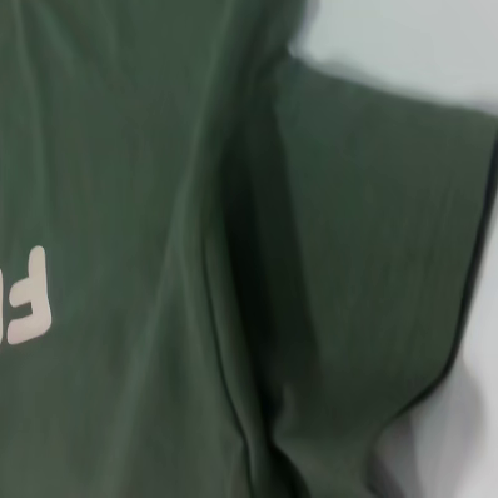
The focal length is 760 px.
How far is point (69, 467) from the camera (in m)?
0.347
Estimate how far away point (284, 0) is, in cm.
31.8
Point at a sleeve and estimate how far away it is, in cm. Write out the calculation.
Pixel: (358, 207)
Edge pixels: (292, 467), (383, 91)
Span in pixels = sqrt((383 - 292)**2 + (467 - 91)**2) = 387 px
True span ~ 13.9 cm
Distance = focal length * true span / span in pixels = 760 * 13.9 / 387 = 27.3 cm
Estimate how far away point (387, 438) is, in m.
0.256
